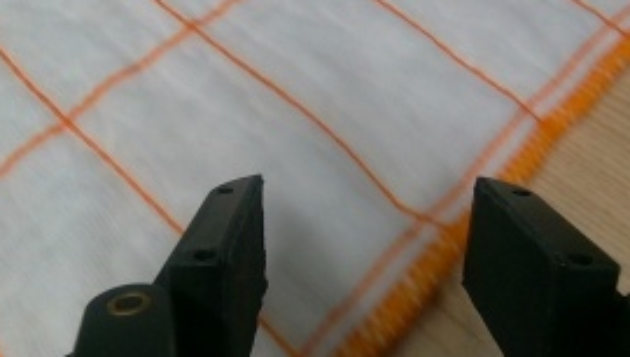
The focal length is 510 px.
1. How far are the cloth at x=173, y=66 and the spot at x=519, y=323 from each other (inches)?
~4.5 inches
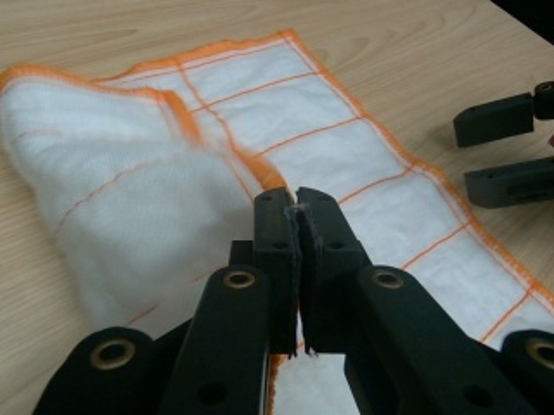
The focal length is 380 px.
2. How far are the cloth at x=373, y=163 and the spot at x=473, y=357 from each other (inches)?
~7.0 inches
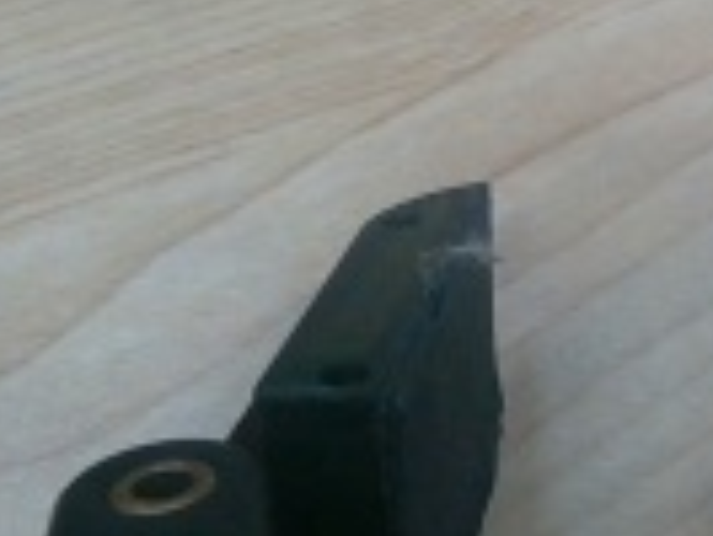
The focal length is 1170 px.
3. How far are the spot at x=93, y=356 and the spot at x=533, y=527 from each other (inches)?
~1.8 inches
